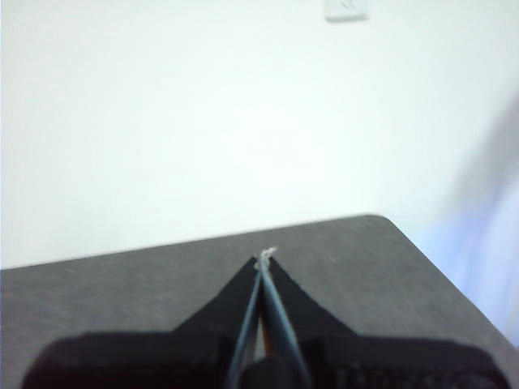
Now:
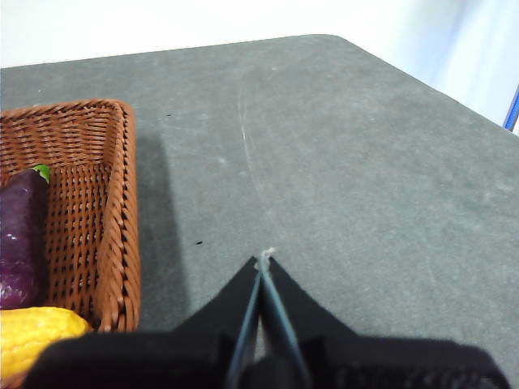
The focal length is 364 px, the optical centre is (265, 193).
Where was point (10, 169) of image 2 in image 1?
hidden
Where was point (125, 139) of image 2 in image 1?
hidden
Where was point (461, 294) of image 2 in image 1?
out of view
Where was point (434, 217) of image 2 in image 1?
out of view
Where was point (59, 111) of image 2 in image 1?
hidden
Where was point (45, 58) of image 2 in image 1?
[164, 243]
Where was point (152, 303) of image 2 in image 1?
out of view
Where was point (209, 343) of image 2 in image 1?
on the gripper
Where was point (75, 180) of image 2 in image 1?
out of view
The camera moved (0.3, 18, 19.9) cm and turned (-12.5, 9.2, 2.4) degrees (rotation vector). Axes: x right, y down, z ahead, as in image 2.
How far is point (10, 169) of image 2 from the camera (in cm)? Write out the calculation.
In image 1: hidden, so can't triangulate
Depth ≈ 34.8 cm
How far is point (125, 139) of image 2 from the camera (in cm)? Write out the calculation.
In image 1: hidden, so can't triangulate
Depth ≈ 30.2 cm
